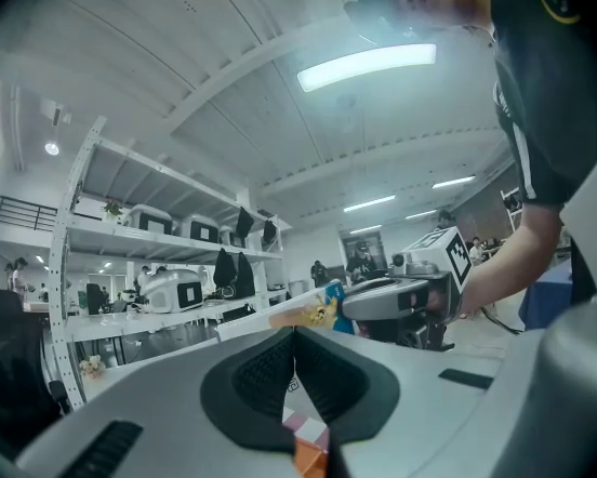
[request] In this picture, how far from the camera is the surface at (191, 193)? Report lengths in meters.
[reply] 0.908
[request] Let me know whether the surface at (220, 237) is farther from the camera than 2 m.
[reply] nope
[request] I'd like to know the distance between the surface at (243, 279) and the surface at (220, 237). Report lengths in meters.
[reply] 0.346
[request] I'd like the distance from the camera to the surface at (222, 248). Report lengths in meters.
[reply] 0.931
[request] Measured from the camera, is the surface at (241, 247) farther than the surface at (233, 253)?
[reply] yep
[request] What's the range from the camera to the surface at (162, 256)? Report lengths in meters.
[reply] 0.890
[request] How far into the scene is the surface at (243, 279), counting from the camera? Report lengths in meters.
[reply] 1.114
